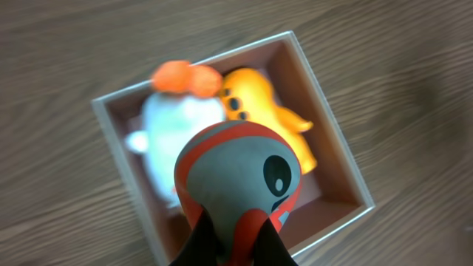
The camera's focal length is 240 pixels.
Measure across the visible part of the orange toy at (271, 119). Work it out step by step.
Real size ~ 14.6 cm
Edges: (224, 78), (315, 158)
Apparent size = sqrt((315 - 224)**2 + (158 - 78)**2) = 121 px
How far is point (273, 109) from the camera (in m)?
0.251
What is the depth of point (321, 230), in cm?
22.6
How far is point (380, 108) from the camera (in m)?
0.348
